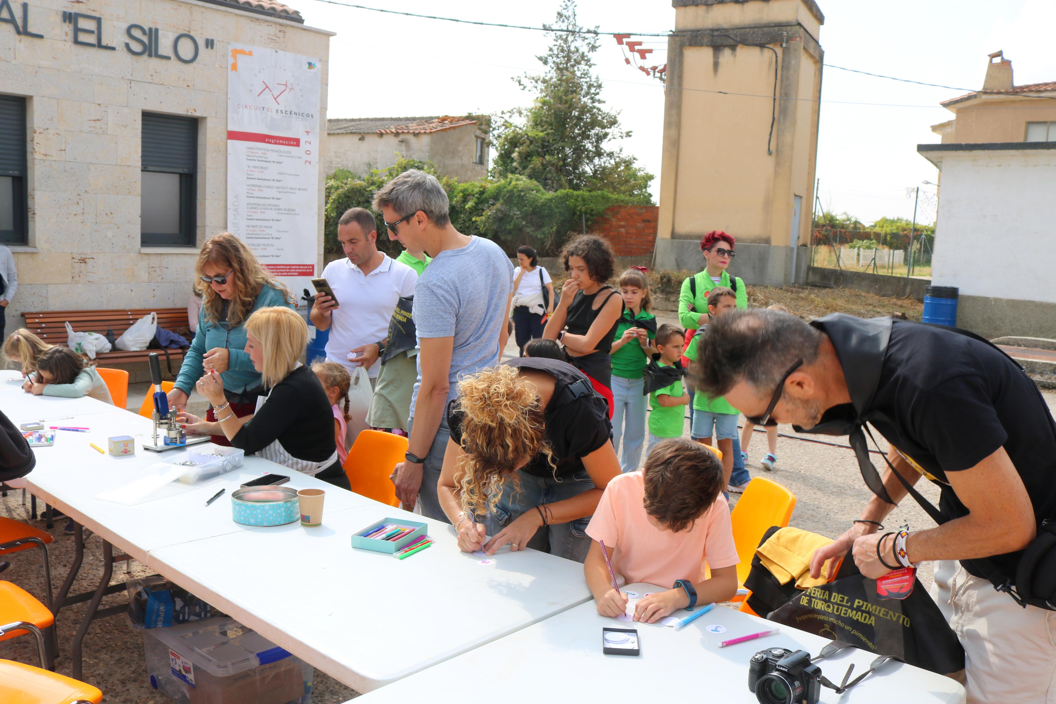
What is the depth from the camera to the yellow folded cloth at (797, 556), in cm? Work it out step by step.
Edges: (760, 562), (831, 562)
Actual size parallel to the image plane ≈ 21.9 cm
Size in the image = 831 - 760 = 71 px
Focal length ≈ 770 px
Distance from the camera = focal length · actual size / size in the image = 770 · 21.9 / 71 = 237.5 cm
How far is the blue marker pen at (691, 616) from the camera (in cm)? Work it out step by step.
Edges: (673, 629), (714, 603)
Actual size parallel to the image plane ≈ 12.4 cm
Size in the image = √((714 - 673)² + (629 - 603)²) = 49 px
Distance from the camera = focal length · actual size / size in the image = 770 · 12.4 / 49 = 194.9 cm
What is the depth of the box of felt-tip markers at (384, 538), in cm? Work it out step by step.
Edges: (352, 546), (426, 523)
Actual size parallel to the image plane ≈ 25.2 cm
Size in the image = √((426 - 352)² + (546 - 523)²) = 77 px
Distance from the camera = focal length · actual size / size in the image = 770 · 25.2 / 77 = 252.0 cm
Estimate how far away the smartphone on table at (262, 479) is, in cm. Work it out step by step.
Edges: (241, 484), (287, 481)
Actual size parallel to the image plane ≈ 18.0 cm
Size in the image = √((287 - 241)² + (484 - 481)²) = 46 px
Distance from the camera = focal length · actual size / size in the image = 770 · 18.0 / 46 = 301.3 cm
